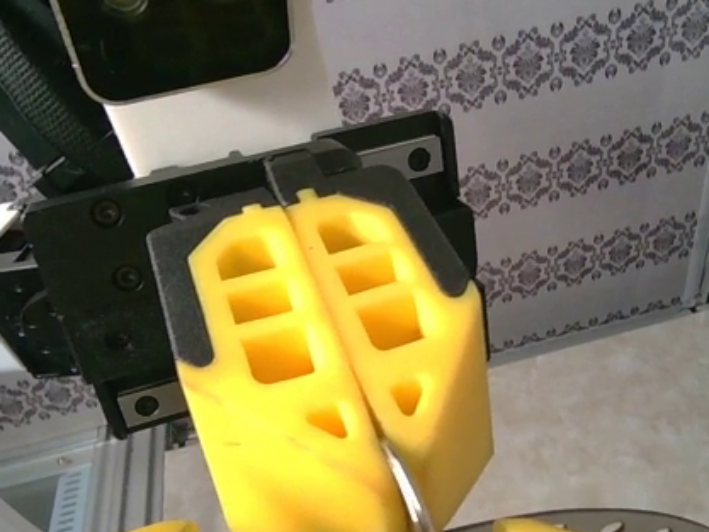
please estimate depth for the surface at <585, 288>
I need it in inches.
Close to 34 in.
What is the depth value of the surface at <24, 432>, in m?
The depth is 0.81 m.
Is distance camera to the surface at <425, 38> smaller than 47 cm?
nope
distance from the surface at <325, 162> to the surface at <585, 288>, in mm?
~793 mm
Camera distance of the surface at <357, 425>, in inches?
4 in from the camera.
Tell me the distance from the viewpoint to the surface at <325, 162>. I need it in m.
I'd say 0.14 m.
